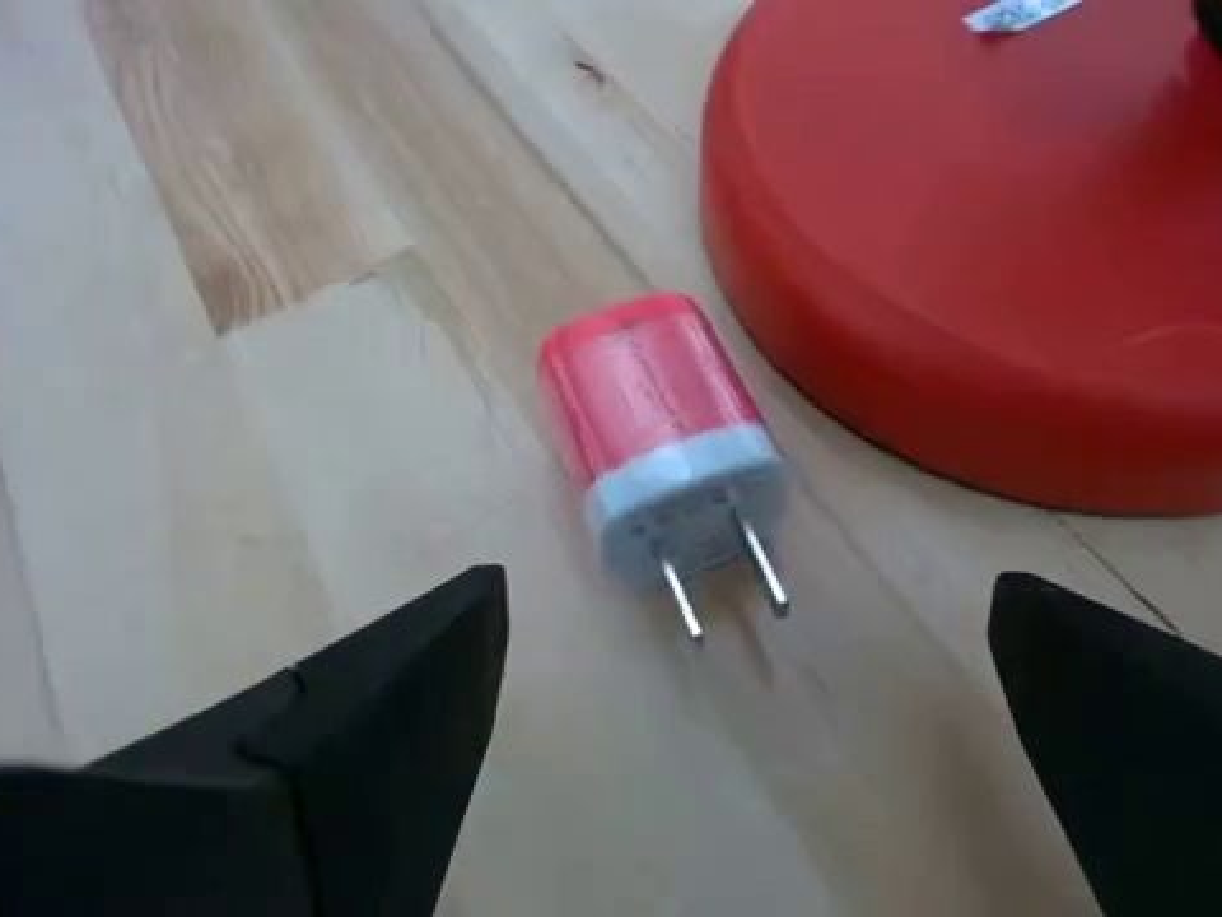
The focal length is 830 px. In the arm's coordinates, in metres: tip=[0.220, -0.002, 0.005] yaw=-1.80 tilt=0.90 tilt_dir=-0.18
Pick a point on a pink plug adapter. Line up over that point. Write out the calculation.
Pink plug adapter: pixel (660, 426)
Spot straight below the gripper: (755, 660)
Error right in the image: about -0.012 m
Error up in the image: about 0.023 m
Image right, in the arm's axes = (cos(yaw), sin(yaw)) = (cos(-1.80), sin(-1.80)) = (-0.227, -0.974)
Image up, in the arm's axes = (-sin(yaw), cos(yaw)) = (0.974, -0.227)
Move = error right * image right + error up * image up = -0.012 * (-0.227, -0.974) + 0.023 * (0.974, -0.227) = (0.025, 0.006) m
Goal = tip + move = (0.220, -0.002) + (0.025, 0.006) = (0.245, 0.004) m
Distance to move = sqrt(0.025^2 + 0.006^2) = 0.026 m
Lined up to begin with (within 0.02 m)? 0.026 >= 0.02, so no
